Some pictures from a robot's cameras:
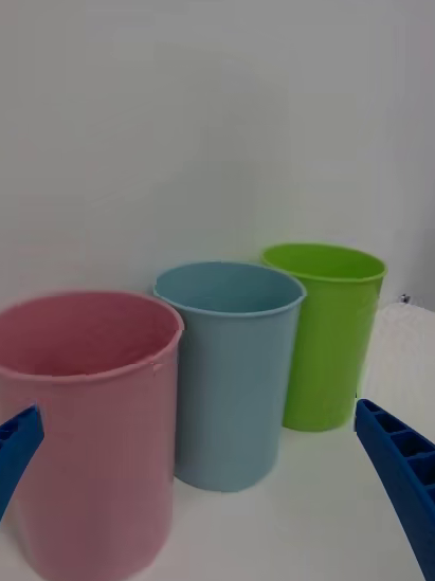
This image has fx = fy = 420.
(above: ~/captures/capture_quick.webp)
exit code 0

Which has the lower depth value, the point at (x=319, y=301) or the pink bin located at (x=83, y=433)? pink bin located at (x=83, y=433)
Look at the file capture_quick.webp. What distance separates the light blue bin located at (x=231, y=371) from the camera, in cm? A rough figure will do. 41
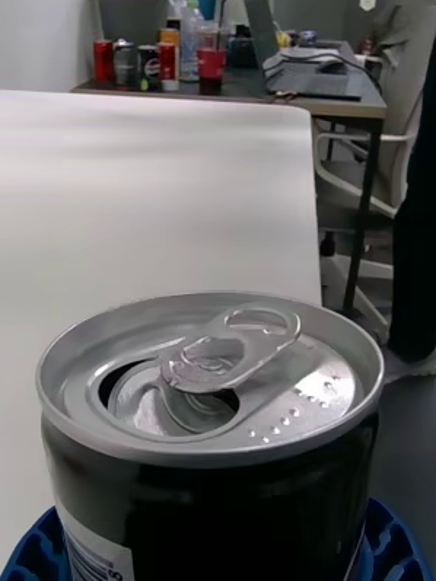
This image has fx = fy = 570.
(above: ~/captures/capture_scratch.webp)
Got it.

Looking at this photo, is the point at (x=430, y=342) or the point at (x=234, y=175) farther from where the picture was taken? point at (x=430, y=342)
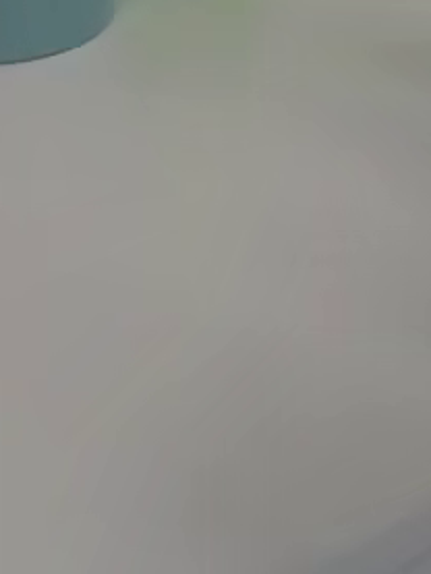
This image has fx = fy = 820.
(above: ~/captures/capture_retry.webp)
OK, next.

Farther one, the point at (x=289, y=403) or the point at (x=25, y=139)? point at (x=25, y=139)
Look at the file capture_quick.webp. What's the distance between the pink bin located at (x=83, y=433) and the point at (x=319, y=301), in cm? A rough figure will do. 31
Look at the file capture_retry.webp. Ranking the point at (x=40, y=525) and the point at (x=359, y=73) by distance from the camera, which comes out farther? point at (x=359, y=73)
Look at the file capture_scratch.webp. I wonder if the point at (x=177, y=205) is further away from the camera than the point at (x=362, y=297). No.
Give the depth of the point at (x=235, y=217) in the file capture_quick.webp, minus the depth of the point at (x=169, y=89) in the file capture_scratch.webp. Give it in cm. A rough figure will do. -97
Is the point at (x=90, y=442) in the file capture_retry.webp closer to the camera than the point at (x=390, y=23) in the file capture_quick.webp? Yes.
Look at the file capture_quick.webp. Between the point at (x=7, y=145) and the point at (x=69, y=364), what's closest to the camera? point at (x=7, y=145)
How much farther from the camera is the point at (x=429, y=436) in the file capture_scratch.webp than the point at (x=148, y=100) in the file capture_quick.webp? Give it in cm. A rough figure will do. 106
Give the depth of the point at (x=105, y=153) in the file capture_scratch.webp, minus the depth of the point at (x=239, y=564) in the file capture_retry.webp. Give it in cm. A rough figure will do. 30
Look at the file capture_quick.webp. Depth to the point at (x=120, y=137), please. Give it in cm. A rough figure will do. 42
